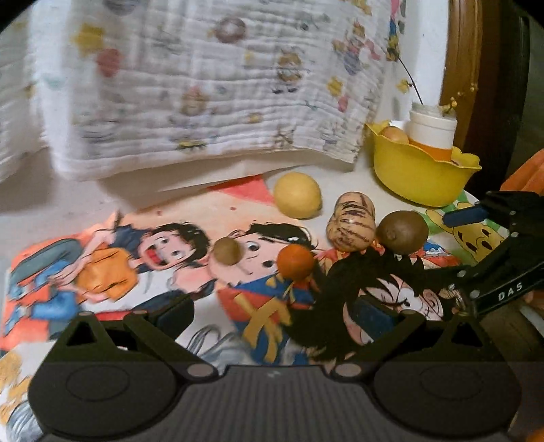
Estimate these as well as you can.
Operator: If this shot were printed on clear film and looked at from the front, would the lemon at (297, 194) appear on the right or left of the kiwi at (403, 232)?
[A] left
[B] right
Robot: A
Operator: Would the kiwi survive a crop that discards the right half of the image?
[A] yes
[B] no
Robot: B
